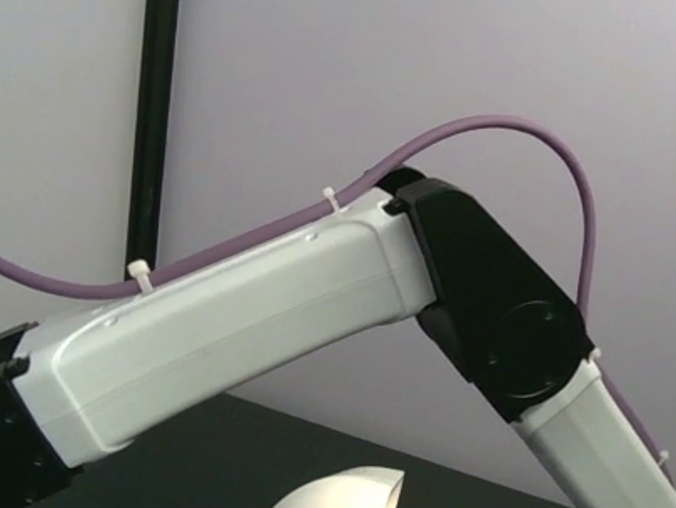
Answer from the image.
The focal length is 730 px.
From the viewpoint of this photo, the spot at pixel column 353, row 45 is 87 cm away.
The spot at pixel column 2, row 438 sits 31 cm from the camera.
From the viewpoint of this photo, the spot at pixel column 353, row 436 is 88 cm away.
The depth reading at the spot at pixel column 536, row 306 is 33 cm.
